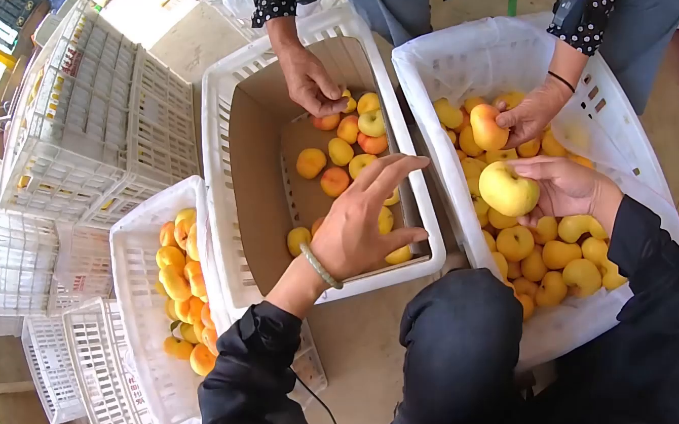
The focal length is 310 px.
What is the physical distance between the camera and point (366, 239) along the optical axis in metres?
0.280

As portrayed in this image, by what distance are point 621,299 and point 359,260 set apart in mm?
369

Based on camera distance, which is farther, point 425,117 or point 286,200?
point 286,200

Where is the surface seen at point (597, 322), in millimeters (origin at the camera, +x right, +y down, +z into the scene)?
(327, 143, 278)

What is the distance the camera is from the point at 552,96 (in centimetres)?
35.7

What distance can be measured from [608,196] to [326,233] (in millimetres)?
308

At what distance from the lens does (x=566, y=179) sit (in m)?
0.268

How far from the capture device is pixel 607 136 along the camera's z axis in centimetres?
38.2

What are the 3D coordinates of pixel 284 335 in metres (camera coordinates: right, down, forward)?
(-0.057, 0.120, 0.285)

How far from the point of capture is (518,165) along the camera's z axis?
0.977 ft

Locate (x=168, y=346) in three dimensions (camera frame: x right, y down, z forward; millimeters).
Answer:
(-431, 316, 624)

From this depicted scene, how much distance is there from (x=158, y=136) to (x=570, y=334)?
1.006 m

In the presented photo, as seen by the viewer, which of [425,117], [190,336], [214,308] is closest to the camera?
[425,117]

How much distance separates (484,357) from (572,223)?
0.354 meters

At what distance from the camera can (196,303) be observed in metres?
0.610

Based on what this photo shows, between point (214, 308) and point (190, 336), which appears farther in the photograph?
point (190, 336)

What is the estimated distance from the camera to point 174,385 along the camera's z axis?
2.007 feet

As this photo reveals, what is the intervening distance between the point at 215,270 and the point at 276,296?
0.785 feet

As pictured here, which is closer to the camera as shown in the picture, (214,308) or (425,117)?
(425,117)

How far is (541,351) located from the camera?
0.302 meters

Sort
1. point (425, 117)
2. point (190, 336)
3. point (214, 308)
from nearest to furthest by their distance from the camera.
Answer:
point (425, 117) → point (214, 308) → point (190, 336)

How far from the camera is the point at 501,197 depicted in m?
0.294

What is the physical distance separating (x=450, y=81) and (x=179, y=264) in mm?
642
